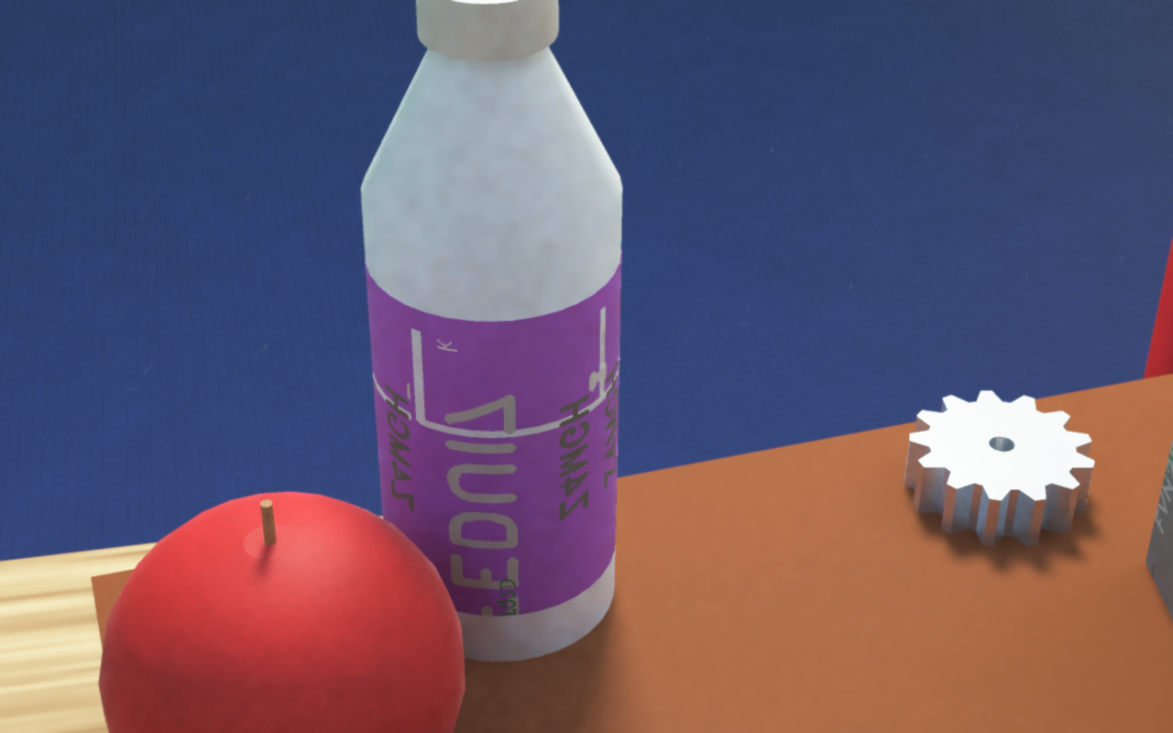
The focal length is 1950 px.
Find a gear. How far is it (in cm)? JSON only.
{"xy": [999, 468], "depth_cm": 52.0}
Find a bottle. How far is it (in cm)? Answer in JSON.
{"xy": [498, 328], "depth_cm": 42.4}
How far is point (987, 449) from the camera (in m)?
0.527
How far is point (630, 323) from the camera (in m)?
1.984
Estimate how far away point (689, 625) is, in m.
0.492
